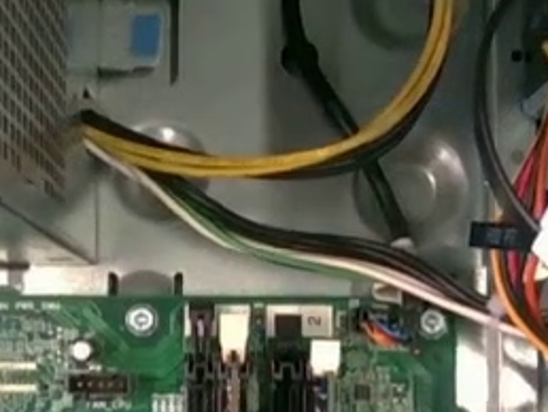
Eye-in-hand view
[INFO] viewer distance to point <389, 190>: 8.9 inches
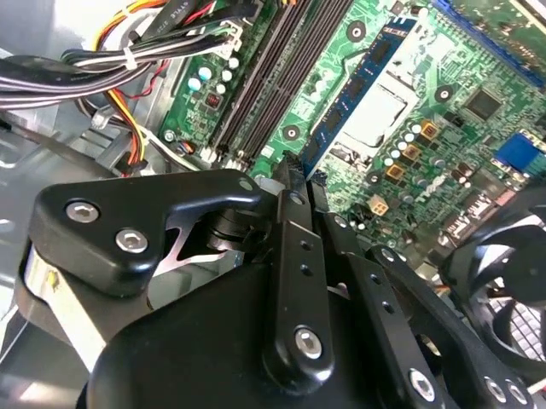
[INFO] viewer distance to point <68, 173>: 6.5 inches
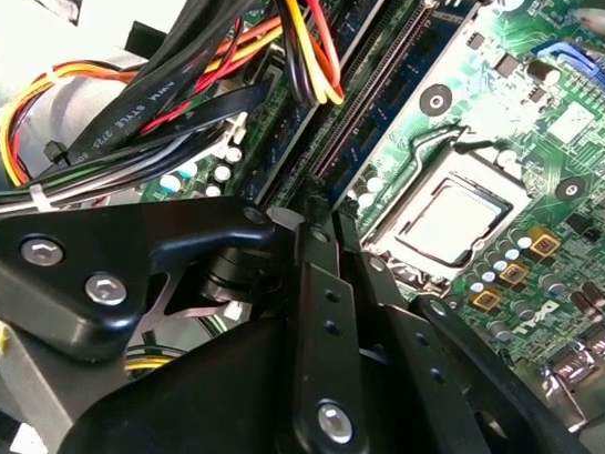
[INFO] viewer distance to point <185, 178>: 6.7 inches
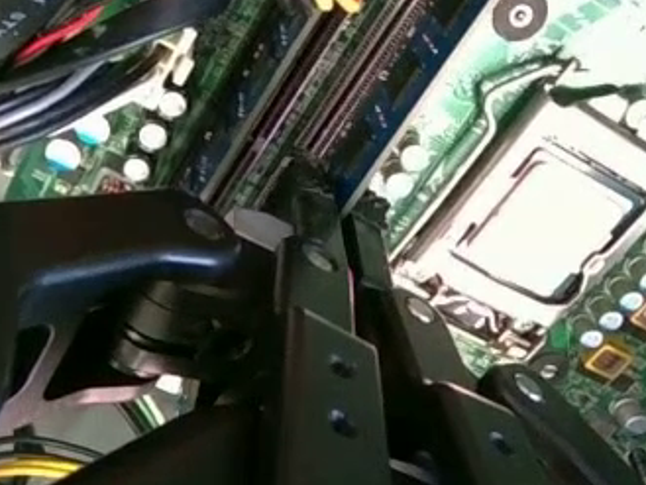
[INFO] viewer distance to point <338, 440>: 3.2 inches
